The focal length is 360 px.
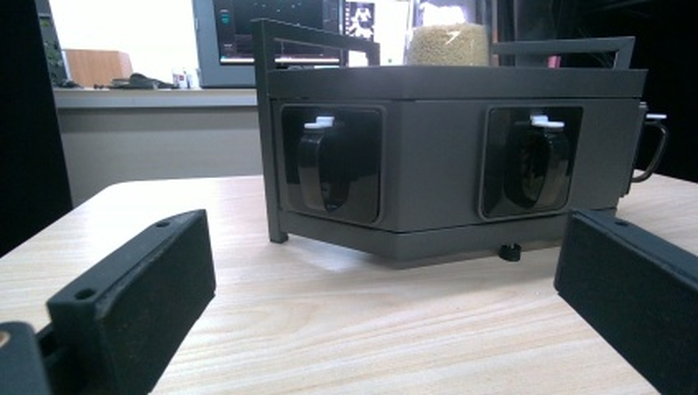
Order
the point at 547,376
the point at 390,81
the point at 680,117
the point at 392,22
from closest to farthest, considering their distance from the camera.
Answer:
1. the point at 547,376
2. the point at 390,81
3. the point at 680,117
4. the point at 392,22

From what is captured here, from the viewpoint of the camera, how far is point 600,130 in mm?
230

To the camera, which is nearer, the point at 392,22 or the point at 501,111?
the point at 501,111

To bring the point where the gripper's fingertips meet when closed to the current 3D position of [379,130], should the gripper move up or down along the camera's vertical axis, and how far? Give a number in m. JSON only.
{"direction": "up", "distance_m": 0.043}

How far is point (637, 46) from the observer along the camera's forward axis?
1.308 metres

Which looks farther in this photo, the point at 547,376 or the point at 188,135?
the point at 188,135

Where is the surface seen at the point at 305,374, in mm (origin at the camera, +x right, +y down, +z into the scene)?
(-16, 65, 133)

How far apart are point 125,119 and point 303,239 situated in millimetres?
1478

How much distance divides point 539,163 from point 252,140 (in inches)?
58.72

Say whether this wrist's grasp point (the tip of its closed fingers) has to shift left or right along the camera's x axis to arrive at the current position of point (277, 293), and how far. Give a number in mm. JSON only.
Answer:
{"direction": "left", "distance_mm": 47}

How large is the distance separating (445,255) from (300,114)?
0.129 m

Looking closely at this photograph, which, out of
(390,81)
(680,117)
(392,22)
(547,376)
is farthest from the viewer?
(392,22)

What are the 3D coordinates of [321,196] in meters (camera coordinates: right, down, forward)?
(-0.015, -0.001, 0.192)

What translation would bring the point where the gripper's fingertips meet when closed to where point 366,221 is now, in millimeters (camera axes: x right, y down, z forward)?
(0, 6, 95)

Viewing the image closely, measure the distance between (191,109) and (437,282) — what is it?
4.966 ft

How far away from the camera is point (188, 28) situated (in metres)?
3.325

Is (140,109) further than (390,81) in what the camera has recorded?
Yes

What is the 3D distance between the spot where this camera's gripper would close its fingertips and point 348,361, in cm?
6.2

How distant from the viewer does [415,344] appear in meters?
0.149

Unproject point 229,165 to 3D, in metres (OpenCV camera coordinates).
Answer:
(-0.527, -0.147, 1.580)

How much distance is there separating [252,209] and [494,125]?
22.2cm

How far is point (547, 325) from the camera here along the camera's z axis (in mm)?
162

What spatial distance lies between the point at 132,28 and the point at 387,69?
4012mm

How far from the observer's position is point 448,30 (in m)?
0.219

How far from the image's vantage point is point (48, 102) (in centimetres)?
97.8

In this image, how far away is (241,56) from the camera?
1.769m

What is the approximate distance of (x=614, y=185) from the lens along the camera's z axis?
9.82 inches
